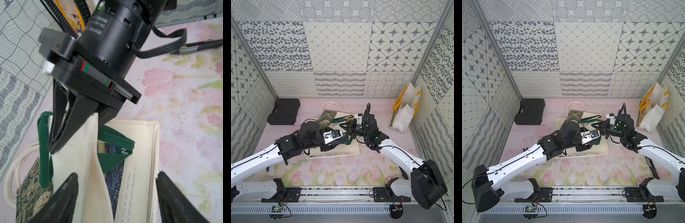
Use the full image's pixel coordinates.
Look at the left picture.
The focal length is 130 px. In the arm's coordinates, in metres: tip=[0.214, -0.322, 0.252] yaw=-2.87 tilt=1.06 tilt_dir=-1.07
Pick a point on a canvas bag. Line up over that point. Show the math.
Canvas bag: pixel (84, 150)
Going straight down, the gripper lands at: (157, 186)
Error right in the image ≈ -0.033 m
Error up in the image ≈ 0.024 m
Image right, in the arm's axes = (cos(yaw), sin(yaw)) = (cos(-2.87), sin(-2.87)) = (-0.963, -0.268)
Image up, in the arm's axes = (-sin(yaw), cos(yaw)) = (0.268, -0.963)
Move = error right * image right + error up * image up = -0.033 * (-0.963, -0.268) + 0.024 * (0.268, -0.963) = (0.038, -0.014) m
Target = tip + move = (0.214, -0.322) + (0.038, -0.014) = (0.252, -0.336) m
Distance to move = sqrt(0.038^2 + (-0.014)^2) = 0.040 m
Lined up before moving (within 0.02 m)? 0.040 >= 0.02, so no
